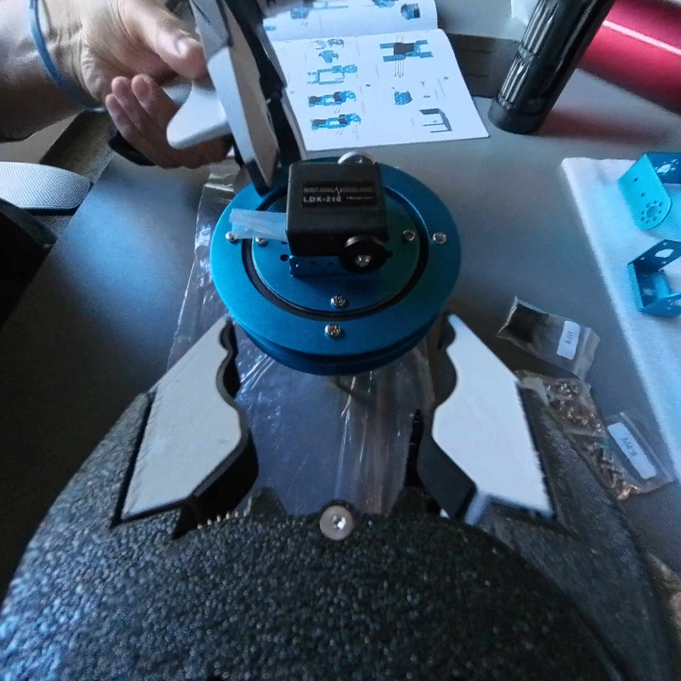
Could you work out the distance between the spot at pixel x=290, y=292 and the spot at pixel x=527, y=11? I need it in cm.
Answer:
approx. 52.3 cm
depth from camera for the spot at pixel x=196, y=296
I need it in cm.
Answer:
approx. 21.3 cm
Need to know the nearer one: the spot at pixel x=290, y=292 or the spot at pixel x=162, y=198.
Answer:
the spot at pixel x=290, y=292
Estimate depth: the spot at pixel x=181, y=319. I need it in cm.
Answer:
approx. 20.5 cm
